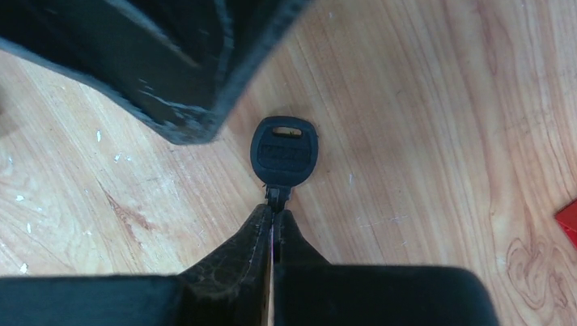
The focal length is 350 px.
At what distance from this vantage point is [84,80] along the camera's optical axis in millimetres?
65

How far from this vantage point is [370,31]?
0.131m

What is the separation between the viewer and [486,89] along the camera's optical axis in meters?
0.140

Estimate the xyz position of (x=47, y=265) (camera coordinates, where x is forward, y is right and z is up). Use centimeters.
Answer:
(15.4, -10.9, -4.7)

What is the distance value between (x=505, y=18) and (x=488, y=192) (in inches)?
2.84

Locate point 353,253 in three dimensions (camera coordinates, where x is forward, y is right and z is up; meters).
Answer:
(0.160, 0.030, -0.042)

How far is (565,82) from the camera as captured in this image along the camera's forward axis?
14.0 centimetres

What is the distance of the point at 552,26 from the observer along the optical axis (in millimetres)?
133

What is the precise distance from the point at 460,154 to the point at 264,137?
0.084 meters

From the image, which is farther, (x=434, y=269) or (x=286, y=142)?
(x=286, y=142)

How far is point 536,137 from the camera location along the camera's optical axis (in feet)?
0.482

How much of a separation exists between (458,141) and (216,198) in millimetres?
105

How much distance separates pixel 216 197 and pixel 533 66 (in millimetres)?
139

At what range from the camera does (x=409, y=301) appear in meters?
0.032

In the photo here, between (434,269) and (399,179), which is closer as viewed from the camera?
(434,269)

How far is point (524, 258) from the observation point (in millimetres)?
166

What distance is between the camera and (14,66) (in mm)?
128

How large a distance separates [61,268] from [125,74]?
0.133m

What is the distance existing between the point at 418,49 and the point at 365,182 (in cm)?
5.7

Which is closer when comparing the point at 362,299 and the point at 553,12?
the point at 362,299

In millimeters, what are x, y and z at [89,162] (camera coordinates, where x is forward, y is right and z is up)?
(141, -81, 0)
